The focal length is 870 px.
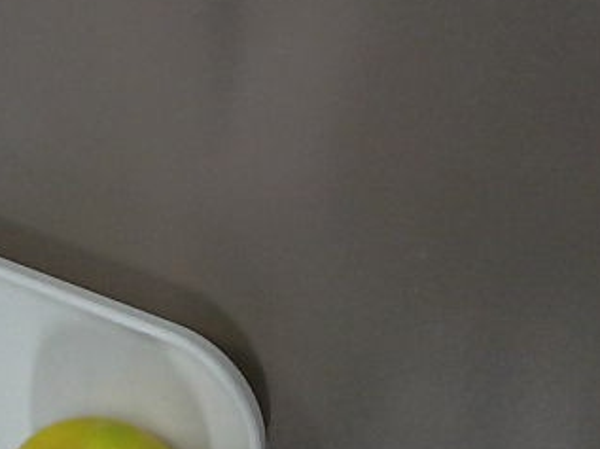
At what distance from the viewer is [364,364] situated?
0.819 feet

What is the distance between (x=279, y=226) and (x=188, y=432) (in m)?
0.08

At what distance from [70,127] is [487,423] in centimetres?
14.7

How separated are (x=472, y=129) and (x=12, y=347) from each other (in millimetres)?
172

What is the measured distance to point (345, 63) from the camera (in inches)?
8.82

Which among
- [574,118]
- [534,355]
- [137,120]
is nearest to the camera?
[574,118]

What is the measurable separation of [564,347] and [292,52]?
0.338 ft

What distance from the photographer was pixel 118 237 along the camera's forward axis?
267 millimetres

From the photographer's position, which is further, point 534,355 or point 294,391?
point 294,391

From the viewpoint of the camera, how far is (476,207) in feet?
0.73

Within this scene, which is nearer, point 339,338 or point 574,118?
point 574,118

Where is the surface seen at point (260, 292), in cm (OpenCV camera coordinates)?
(-1.2, 2.0, 25.5)

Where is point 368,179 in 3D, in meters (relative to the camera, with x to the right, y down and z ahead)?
(0.018, -0.012, 0.232)

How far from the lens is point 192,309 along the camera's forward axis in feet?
0.87

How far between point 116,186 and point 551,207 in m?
0.12

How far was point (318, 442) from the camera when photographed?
0.865 ft

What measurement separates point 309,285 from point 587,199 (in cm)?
7.8

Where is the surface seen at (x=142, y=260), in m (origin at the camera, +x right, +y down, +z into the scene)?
(-0.048, 0.011, 0.266)

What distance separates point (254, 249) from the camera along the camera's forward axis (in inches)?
9.89

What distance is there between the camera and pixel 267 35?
0.751 ft

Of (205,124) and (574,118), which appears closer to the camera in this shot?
(574,118)

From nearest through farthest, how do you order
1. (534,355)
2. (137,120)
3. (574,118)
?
(574,118) < (534,355) < (137,120)

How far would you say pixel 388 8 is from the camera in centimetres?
21.5
